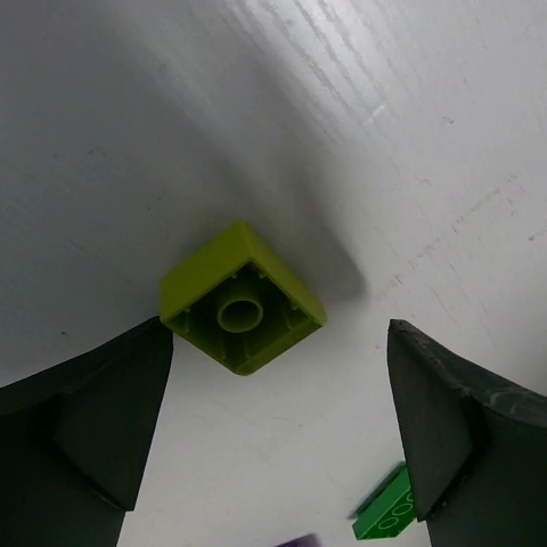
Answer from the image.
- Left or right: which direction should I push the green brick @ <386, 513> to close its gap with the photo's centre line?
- Left.
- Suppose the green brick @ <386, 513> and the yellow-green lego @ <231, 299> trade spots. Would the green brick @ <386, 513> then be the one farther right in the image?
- No.
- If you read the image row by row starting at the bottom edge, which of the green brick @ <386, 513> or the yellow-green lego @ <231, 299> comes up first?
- The green brick.
